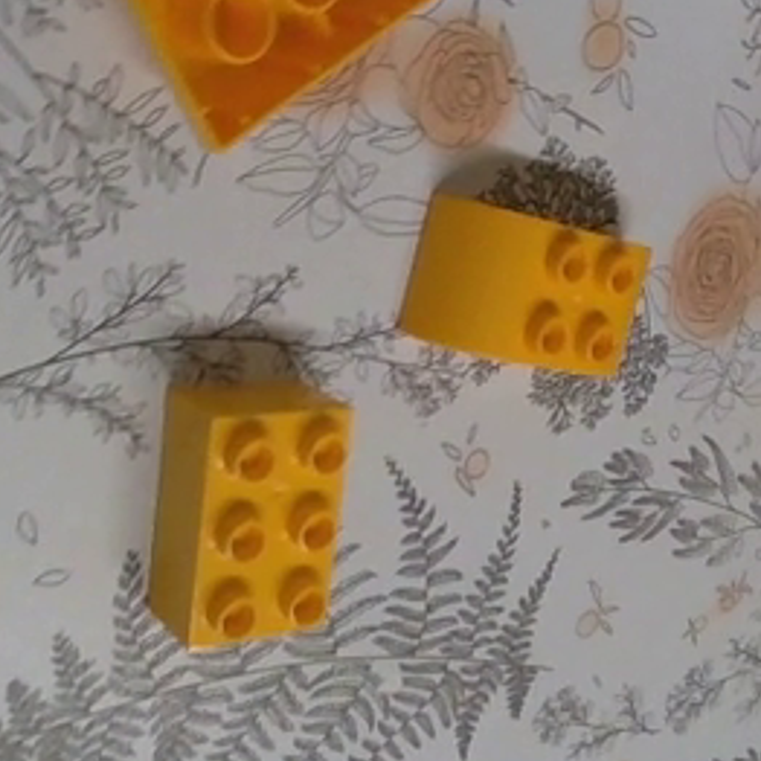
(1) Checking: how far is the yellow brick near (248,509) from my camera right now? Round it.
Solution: 22 cm
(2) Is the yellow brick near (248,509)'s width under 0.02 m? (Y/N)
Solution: N
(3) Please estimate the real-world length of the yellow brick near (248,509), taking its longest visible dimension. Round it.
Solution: 5 cm
